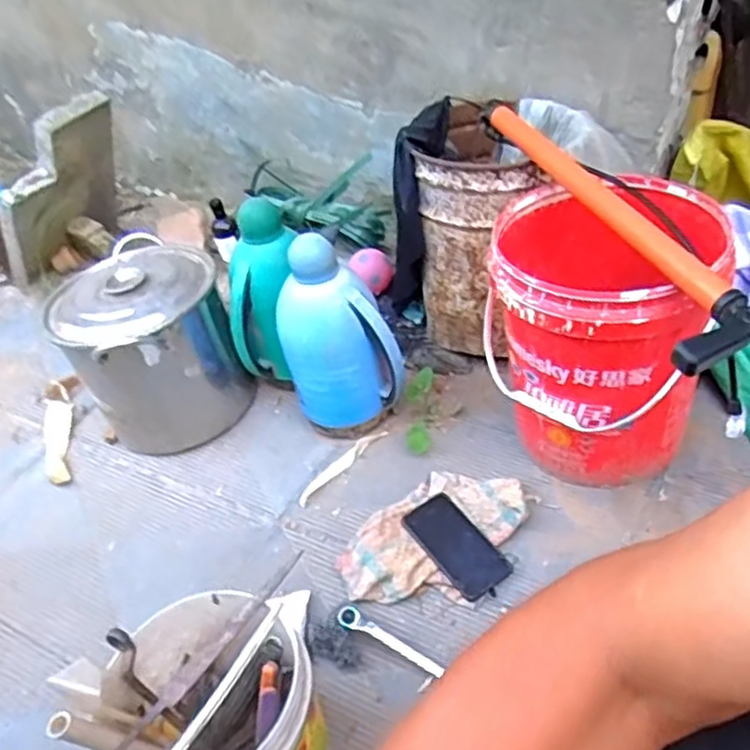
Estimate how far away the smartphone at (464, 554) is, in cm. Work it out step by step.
Edge pixels: (413, 508), (493, 594)
Physical size parallel to the image plane ≈ 15.8 cm
Size in the image = sqrt((493 - 413)^2 + (594 - 508)^2) = 117 px
Focal length ≈ 700 px
Depth = focal length * physical size / size in the image = 700 * 15.8 / 117 = 94.5 cm
